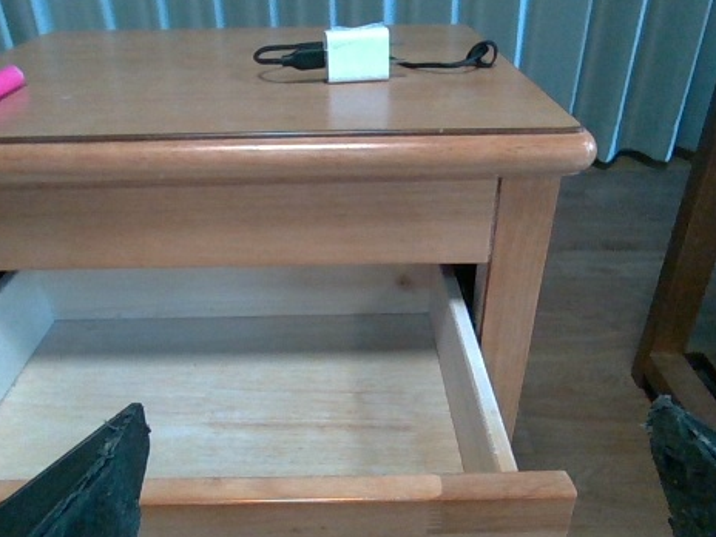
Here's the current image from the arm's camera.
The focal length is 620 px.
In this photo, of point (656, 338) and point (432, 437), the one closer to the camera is point (432, 437).
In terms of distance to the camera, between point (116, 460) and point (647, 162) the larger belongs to point (647, 162).
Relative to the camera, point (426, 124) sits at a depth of 38.1 cm.
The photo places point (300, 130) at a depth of 37.3 cm.
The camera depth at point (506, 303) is 42.5 cm.
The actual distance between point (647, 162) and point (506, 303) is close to 156.4 cm.
